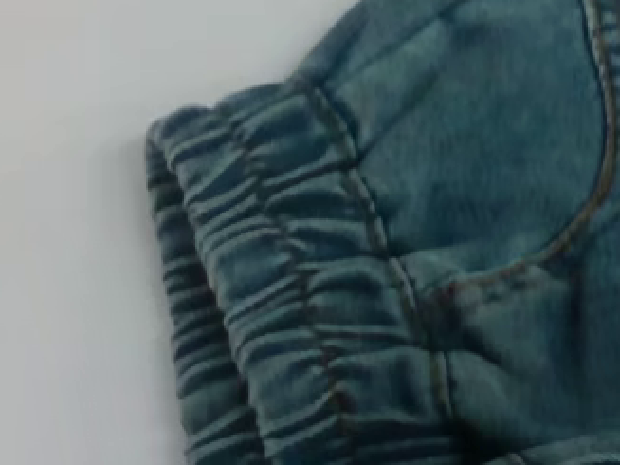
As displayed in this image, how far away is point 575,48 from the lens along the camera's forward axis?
30.5 cm

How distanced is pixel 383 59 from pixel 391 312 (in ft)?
0.242

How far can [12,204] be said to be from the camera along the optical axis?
0.295 metres

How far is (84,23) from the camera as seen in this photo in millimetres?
319

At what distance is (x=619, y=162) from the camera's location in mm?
291

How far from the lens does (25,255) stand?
0.288m

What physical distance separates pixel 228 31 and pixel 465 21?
6.3 cm

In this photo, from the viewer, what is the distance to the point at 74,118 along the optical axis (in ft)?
1.002

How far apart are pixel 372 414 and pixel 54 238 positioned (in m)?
0.096

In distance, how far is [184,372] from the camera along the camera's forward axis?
0.887 ft

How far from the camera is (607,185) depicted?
11.32 inches

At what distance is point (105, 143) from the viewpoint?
0.301 meters

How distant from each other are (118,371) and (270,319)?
4.1 centimetres

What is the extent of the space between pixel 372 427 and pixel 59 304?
86 mm

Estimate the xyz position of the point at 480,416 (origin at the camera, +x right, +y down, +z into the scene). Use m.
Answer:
(0.036, 0.039, 0.242)

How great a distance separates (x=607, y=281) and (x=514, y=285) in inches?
0.88

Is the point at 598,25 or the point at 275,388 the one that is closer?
the point at 275,388

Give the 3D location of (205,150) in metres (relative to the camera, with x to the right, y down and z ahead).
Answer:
(-0.025, -0.019, 0.281)

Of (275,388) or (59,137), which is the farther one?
(59,137)

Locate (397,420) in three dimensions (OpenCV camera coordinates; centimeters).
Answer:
(1.9, 4.0, 24.3)

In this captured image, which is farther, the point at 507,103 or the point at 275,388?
the point at 507,103
